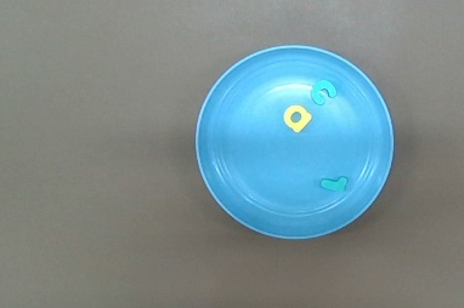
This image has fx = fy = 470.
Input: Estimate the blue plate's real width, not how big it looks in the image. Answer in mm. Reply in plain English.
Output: The blue plate is approximately 197mm in width.
